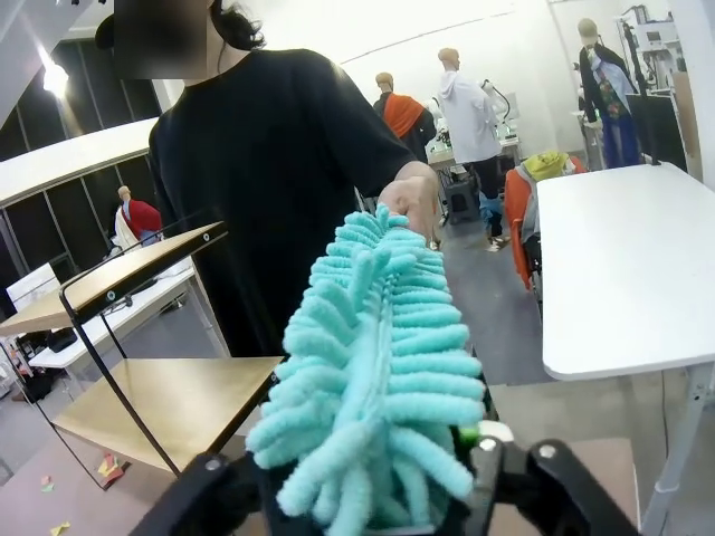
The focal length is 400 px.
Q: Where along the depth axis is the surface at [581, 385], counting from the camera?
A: ~1.48m.
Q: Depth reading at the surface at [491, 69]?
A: ~5.00m.
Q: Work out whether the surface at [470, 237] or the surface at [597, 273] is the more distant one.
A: The surface at [470, 237].
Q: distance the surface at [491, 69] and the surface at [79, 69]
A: ~6.52m.
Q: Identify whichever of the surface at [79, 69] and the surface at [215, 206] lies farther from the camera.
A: The surface at [79, 69].
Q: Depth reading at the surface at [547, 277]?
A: ~0.76m.
